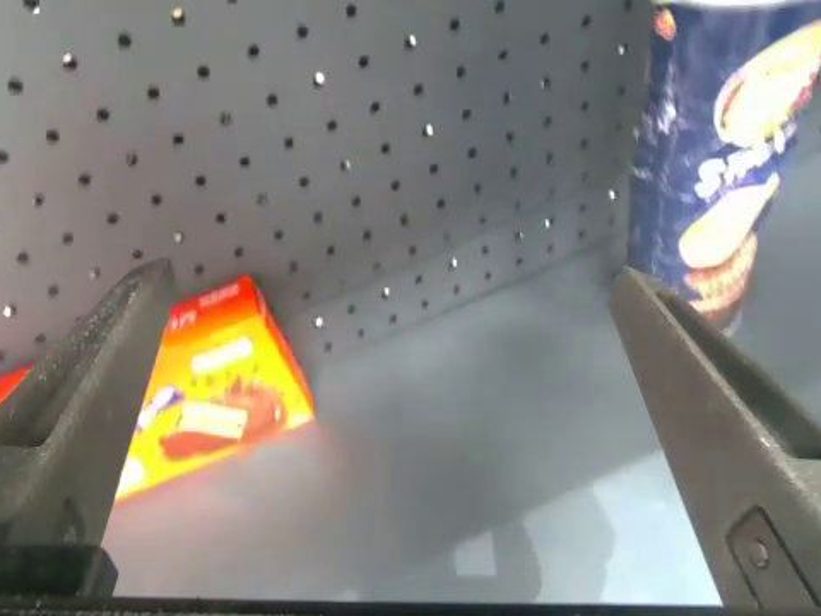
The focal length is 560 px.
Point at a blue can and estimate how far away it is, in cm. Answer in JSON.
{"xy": [736, 50], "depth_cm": 21.9}
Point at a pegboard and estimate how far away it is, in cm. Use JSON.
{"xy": [365, 151], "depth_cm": 30.7}
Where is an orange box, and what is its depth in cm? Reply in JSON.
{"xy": [228, 387], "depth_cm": 32.5}
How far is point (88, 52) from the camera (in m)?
0.24
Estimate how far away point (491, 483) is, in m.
0.31
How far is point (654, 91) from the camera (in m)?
0.24
